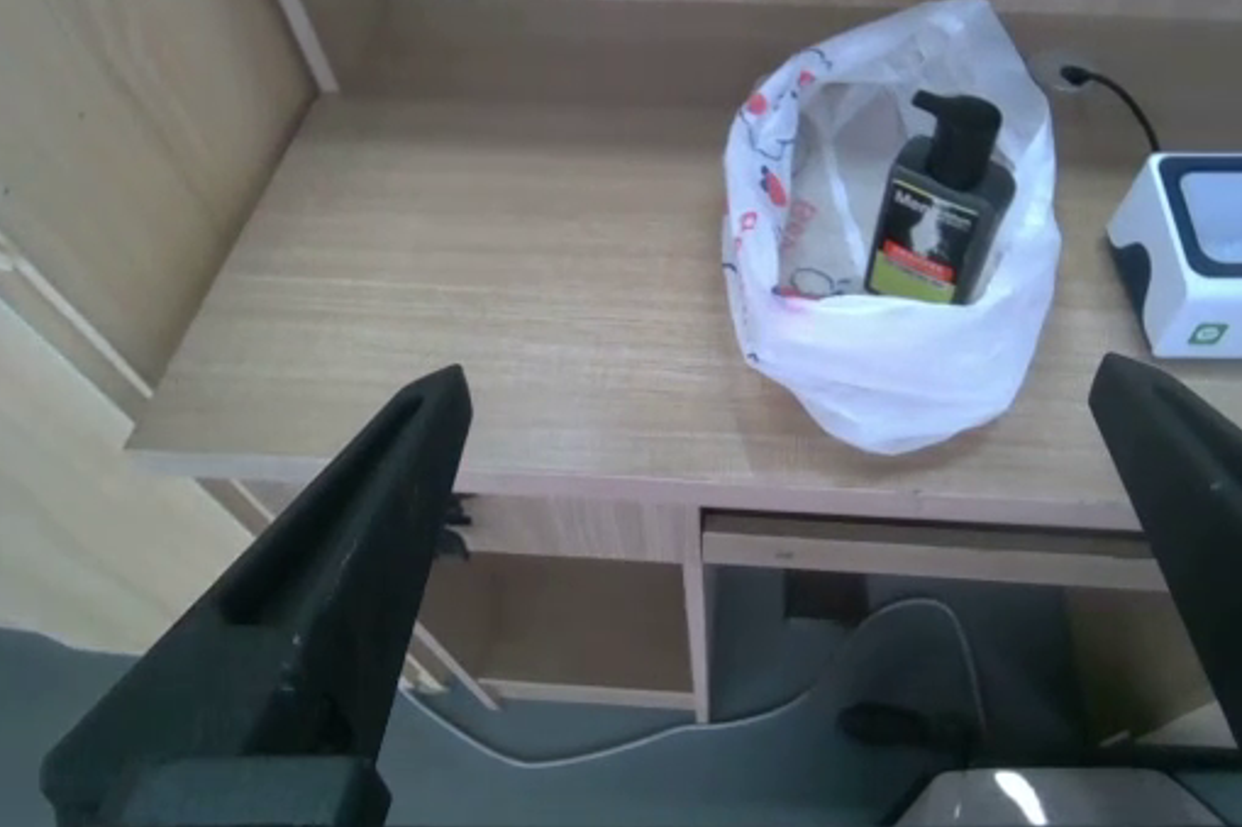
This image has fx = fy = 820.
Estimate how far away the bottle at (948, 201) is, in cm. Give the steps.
Actual size ≈ 6.1 cm
Endpoints: (886, 184), (999, 216)
Size in pixels = √((999 − 886)² + (216 − 184)²) = 117 px
Distance from the camera = focal length × actual size ÷ size in pixels = 820 × 6.1 ÷ 117 = 42.8 cm
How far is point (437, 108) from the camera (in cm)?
61.3
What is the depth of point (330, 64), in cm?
60.7
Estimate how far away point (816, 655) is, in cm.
108.4
